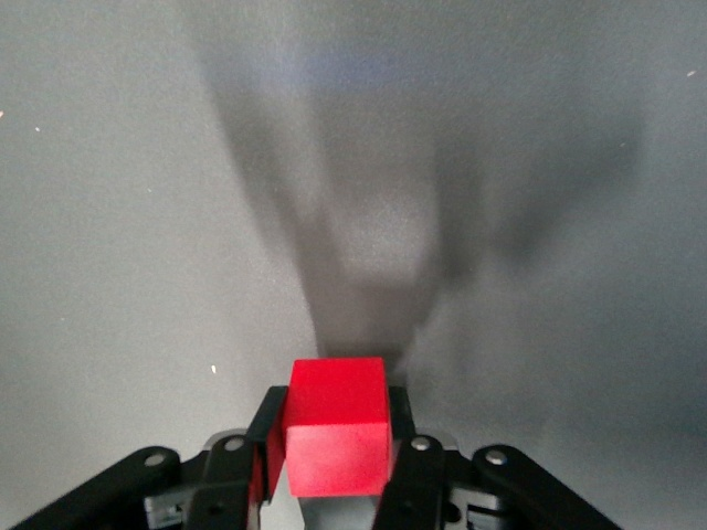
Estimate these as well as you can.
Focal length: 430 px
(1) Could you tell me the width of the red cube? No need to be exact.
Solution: 34 millimeters.
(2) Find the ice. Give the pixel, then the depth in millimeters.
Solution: Not in view.
